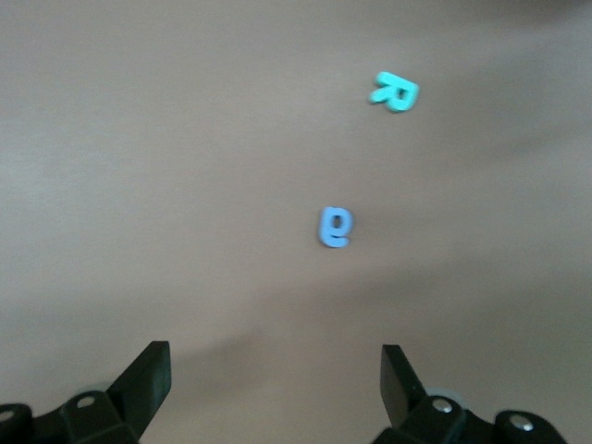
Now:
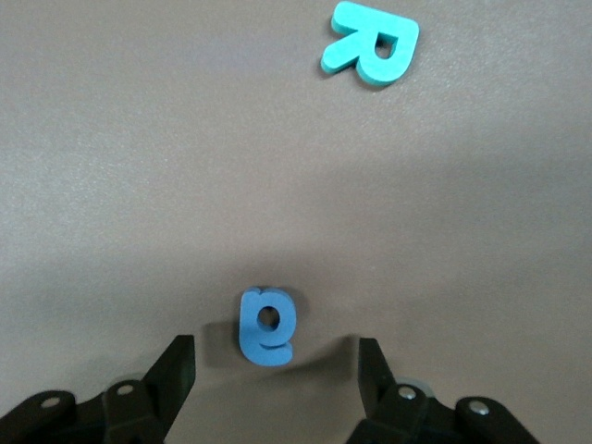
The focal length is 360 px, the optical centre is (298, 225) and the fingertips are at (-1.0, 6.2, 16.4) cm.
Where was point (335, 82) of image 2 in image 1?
[375, 108]
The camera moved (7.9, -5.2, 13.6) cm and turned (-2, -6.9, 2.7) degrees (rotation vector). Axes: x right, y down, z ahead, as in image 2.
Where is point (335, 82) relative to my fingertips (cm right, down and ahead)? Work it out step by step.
Match in image 1: (375, 108)
Lens distortion: small
With the camera's turn undone = (375, 108) rotated by (2, 6.9, -2.7) degrees = (417, 85)
Parallax in x = 417 - 335 = 82 px
Pixels from centre = 417 - 298 = 119 px
Depth = (focal length * move right - pixels from centre * move ahead) / parallax = (360 * 7.9 - 119 * 13.6) / 82 = (2844 - 1618.4) / 82 = 1225.6 / 82 = 14.9 cm
Right of the camera = (x - centre x) * depth / focal length = (335 - 298) * 14.9 / 360 = 1.5 cm
Down from the camera = (y - centre y) * depth / focal length = (82 - 225) * 14.9 / 360 = -5.9 cm
Offset = (right, down, depth) - fingertips = (1.5, -5.9, 14.9) - (-1.0, 6.2, 16.4) = (2.5, -12.1, -1.5) cm
Between the fingers? no
